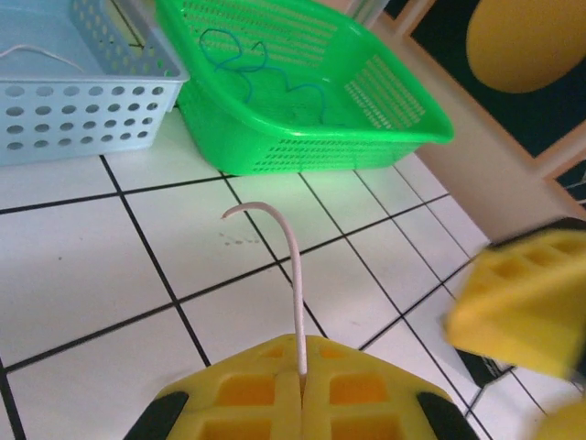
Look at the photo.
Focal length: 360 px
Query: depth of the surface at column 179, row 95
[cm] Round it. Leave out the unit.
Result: 35
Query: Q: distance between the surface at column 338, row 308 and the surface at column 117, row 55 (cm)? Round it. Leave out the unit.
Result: 31
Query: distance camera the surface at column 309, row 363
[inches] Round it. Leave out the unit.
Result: 3
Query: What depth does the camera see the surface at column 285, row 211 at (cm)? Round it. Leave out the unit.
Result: 37
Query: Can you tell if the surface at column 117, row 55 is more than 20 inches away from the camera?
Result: no
